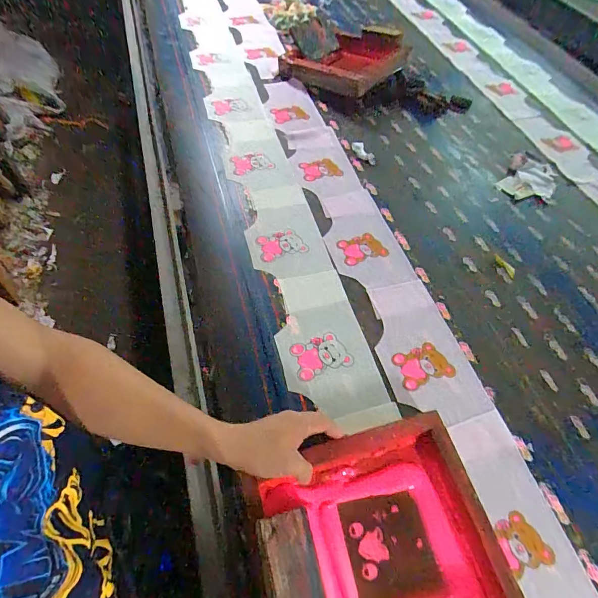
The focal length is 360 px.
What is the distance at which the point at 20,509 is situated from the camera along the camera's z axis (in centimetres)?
25.4

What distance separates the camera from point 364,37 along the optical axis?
3.045ft

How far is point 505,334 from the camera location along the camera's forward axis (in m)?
0.59

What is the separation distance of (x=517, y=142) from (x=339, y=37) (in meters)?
0.52

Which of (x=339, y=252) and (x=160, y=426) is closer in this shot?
(x=160, y=426)

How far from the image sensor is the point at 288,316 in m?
0.58

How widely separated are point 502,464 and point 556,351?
224 mm

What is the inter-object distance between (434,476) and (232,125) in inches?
33.33

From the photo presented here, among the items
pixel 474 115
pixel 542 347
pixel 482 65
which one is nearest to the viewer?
pixel 542 347

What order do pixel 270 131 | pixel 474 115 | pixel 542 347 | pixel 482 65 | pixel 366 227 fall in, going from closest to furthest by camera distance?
pixel 542 347 → pixel 366 227 → pixel 270 131 → pixel 474 115 → pixel 482 65

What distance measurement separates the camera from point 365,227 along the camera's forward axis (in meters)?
0.69

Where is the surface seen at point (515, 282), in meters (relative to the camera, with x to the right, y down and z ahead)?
(0.390, -0.031, 0.650)

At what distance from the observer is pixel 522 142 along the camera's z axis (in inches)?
33.11

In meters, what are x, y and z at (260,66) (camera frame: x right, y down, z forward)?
(-0.103, -0.627, 0.972)

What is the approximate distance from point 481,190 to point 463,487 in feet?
1.98

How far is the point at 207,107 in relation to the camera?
88.4 cm

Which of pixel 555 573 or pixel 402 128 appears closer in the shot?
pixel 555 573

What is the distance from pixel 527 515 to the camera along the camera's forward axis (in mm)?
454

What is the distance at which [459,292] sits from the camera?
0.63 metres

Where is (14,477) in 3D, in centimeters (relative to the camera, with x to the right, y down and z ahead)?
(-19.7, 12.3, 25.0)

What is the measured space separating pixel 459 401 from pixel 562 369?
194mm

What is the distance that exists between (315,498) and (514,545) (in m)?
0.24
